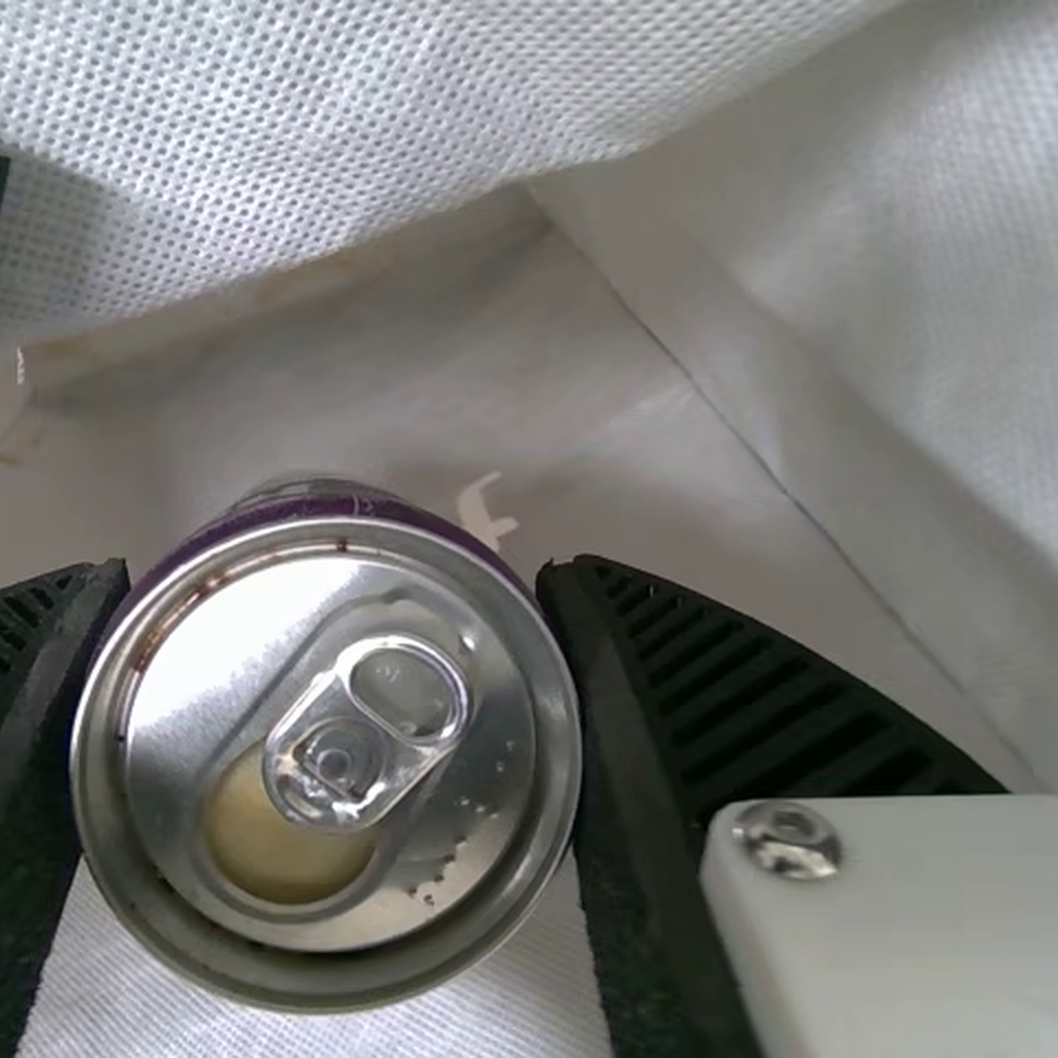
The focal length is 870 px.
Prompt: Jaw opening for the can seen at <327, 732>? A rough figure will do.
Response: 6 centimetres.

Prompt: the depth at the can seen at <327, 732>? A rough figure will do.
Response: 9 centimetres.

